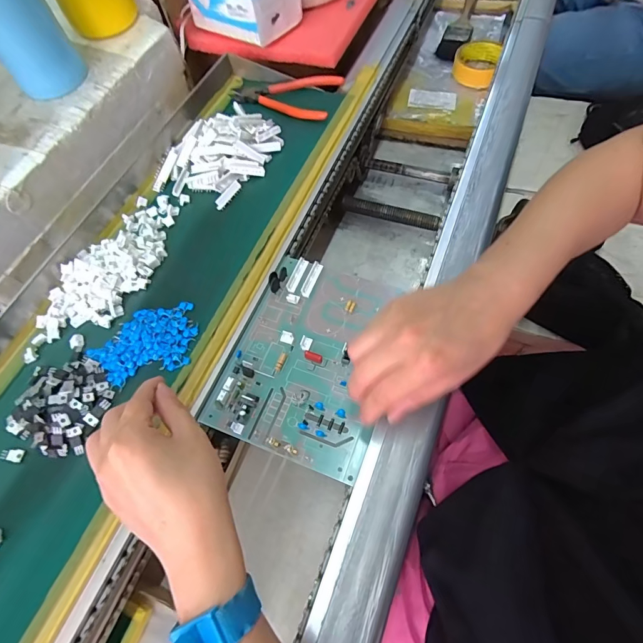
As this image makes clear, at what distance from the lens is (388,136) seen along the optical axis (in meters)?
0.634

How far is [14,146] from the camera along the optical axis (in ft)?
1.448

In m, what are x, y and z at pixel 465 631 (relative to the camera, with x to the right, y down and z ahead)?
(0.128, 0.276, 0.350)

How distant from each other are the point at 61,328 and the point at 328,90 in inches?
17.14

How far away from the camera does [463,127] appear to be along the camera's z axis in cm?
59.5

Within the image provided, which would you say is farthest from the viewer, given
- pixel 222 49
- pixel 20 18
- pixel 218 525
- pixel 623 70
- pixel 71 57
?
pixel 623 70

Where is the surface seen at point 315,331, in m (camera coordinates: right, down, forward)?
(-0.006, 0.010, 0.376)

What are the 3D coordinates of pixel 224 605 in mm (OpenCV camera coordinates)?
(-51, 148, 205)

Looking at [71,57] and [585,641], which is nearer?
[585,641]

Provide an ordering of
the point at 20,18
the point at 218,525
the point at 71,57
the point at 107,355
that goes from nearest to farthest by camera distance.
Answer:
the point at 218,525 < the point at 107,355 < the point at 20,18 < the point at 71,57

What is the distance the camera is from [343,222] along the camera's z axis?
566 millimetres

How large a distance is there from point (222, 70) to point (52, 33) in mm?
195

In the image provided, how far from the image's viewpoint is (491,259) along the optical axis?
0.956 feet

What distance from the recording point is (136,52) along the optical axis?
0.504 meters

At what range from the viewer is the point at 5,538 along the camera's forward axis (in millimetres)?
304

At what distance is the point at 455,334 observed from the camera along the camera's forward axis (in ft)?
0.839

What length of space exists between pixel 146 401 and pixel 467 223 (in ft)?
1.116

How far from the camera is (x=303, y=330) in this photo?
377 millimetres

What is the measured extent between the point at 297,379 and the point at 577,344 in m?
0.454

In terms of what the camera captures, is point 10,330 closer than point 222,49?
Yes

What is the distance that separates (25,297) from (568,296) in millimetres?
696

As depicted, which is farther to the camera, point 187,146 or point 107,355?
point 187,146

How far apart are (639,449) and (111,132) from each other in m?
0.614
